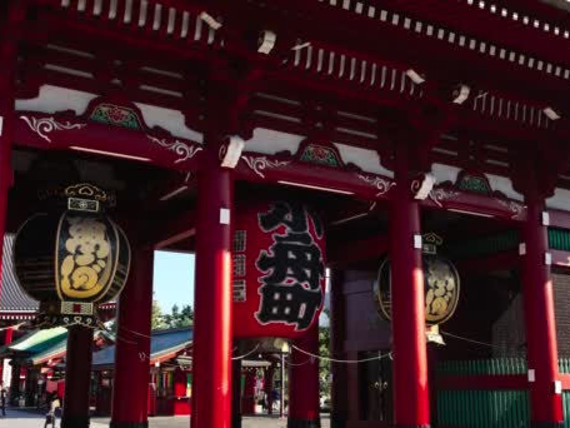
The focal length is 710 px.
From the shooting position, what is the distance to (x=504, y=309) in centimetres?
1301

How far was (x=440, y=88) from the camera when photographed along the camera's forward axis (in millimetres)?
10164

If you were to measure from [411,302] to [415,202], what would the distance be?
155cm

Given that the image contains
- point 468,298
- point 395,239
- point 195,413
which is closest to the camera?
point 195,413

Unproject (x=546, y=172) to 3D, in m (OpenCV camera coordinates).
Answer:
(4.50, -0.72, 12.12)

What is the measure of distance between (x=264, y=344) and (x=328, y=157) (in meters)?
2.84

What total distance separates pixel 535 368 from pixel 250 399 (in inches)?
759

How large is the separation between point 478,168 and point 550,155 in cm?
132

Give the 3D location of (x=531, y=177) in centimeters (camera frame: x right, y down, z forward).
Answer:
(425, -64, 1215)

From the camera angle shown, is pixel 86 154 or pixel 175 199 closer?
pixel 86 154

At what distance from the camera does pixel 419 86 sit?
1006 centimetres

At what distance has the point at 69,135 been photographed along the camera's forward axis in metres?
8.33

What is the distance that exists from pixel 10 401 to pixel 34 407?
87.7 inches

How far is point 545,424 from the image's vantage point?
36.0 ft

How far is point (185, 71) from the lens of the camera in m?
9.33

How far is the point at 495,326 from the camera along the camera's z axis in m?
13.0

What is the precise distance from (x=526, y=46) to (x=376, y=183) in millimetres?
2815

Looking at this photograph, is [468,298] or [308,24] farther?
[468,298]

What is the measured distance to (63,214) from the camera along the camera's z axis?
894 centimetres

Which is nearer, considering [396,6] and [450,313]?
[396,6]

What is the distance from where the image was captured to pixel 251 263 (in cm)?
991

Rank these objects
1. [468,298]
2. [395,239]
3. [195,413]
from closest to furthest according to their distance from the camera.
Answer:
[195,413]
[395,239]
[468,298]

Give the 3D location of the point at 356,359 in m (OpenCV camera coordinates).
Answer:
(1.50, 3.05, 14.77)
